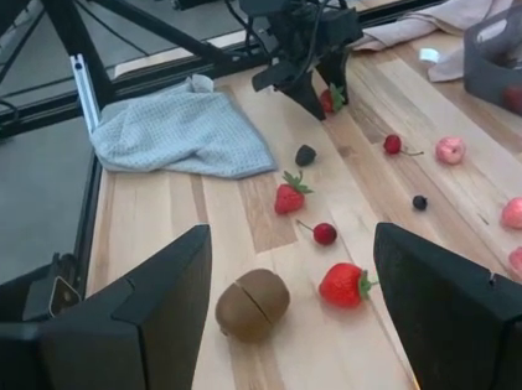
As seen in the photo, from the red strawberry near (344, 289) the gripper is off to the left.
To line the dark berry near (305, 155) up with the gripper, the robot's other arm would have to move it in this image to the left.
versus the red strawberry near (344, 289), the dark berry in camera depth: farther
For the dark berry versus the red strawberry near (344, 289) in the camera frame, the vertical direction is up.
